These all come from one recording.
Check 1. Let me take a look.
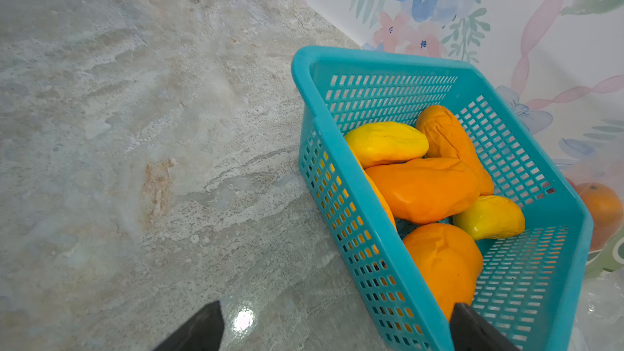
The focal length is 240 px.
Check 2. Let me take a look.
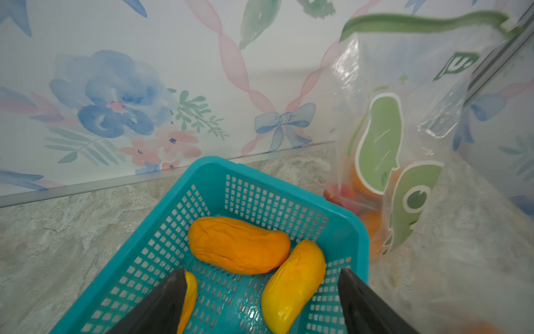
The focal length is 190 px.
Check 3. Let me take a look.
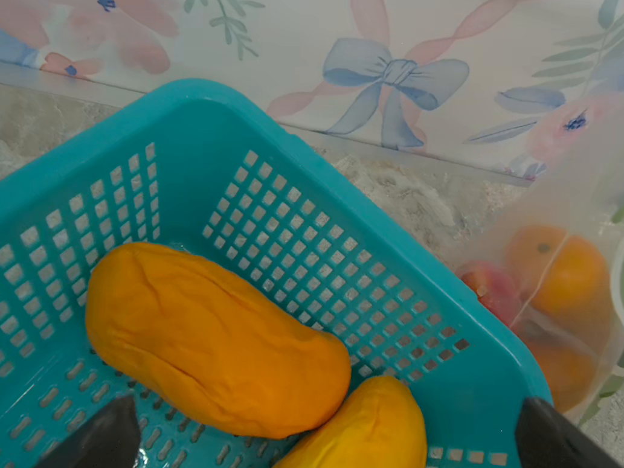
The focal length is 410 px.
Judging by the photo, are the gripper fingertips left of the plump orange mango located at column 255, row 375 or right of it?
Right
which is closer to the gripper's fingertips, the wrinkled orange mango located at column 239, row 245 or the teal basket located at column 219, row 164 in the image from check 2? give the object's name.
The wrinkled orange mango
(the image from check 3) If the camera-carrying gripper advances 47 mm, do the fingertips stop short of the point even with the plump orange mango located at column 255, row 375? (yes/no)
Yes
